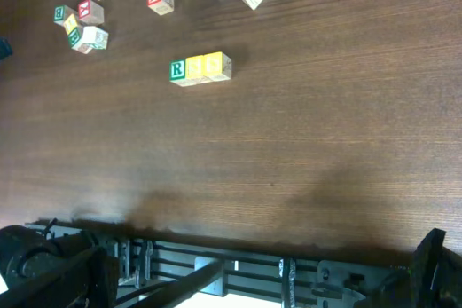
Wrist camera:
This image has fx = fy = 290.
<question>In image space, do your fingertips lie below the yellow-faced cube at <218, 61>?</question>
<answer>yes</answer>
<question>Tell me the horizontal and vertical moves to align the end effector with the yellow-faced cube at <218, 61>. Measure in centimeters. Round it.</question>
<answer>left by 5 cm; up by 3 cm</answer>
